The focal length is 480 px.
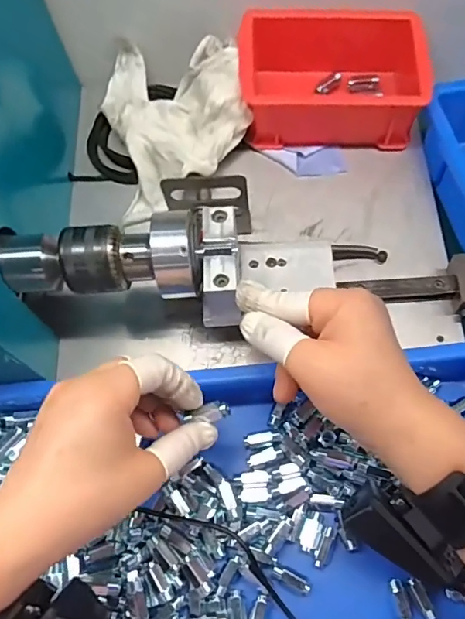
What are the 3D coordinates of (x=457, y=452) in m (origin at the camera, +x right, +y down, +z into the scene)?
(0.115, 0.074, 0.223)

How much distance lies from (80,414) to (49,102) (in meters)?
0.340

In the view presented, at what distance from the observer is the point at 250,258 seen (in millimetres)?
356

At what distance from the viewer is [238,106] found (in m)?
0.415

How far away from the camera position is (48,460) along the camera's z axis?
229mm

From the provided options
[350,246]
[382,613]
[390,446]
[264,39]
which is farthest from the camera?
[264,39]

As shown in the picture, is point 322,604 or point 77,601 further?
point 322,604

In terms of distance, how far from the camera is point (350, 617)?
283 mm

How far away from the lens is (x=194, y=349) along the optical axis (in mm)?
364

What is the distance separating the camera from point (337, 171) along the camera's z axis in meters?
0.425

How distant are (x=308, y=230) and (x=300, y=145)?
8.5 centimetres

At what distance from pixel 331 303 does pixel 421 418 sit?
7.7cm

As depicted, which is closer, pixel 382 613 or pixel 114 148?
pixel 382 613

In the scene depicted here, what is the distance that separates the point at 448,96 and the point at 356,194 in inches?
4.44

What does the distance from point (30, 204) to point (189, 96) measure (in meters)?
0.160

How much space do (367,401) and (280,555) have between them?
5.78 inches

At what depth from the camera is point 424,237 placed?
38.8cm

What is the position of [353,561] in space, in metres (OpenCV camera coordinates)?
(0.084, 0.175, 0.298)

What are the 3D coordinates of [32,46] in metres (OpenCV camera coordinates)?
(-0.160, -0.209, 0.463)

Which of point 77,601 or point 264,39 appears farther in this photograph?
point 264,39

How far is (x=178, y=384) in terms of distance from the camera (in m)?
0.272

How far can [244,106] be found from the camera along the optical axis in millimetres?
416

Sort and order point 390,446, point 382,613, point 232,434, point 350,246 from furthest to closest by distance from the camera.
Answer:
point 350,246, point 232,434, point 382,613, point 390,446
